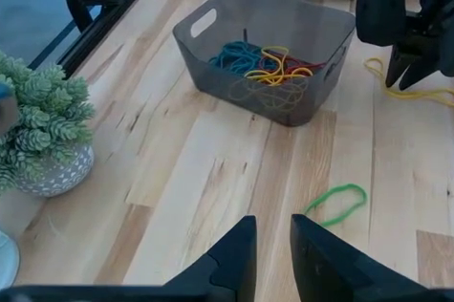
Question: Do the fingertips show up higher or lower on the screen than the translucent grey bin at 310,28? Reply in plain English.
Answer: The fingertips are lower in the image.

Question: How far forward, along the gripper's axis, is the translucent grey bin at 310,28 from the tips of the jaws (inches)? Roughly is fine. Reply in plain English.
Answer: To be level with the translucent grey bin at 310,28, the gripper must still advance 14 inches.

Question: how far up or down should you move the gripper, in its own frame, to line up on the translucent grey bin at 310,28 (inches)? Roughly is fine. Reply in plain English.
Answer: For the arm to point straight at the translucent grey bin at 310,28, its up/down shift in the gripper's own frame is 4 inches up.

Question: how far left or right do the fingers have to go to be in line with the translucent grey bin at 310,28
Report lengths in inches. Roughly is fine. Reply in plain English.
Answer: The off-center distance of the translucent grey bin at 310,28 from the gripper centerline is 3 inches right.

